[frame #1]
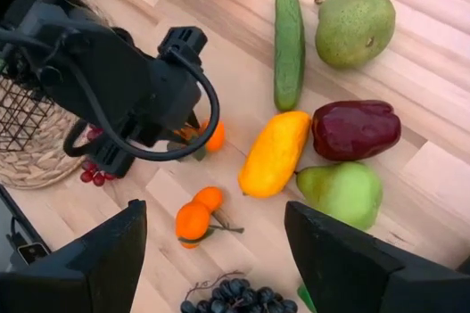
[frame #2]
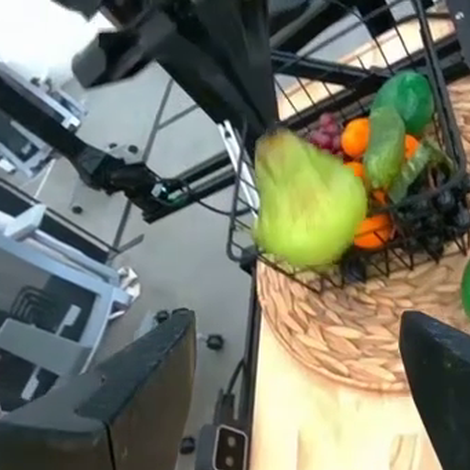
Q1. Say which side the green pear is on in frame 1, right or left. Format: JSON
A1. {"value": "right"}

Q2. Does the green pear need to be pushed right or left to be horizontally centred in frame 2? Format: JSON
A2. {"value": "left"}

